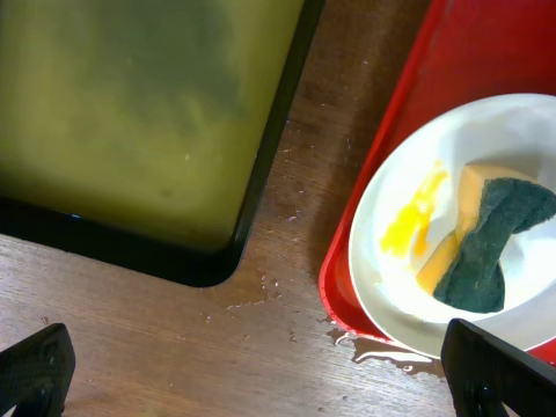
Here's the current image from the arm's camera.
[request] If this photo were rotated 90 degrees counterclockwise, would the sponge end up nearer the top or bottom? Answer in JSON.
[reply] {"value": "top"}
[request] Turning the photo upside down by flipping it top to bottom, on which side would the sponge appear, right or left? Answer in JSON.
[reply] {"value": "right"}
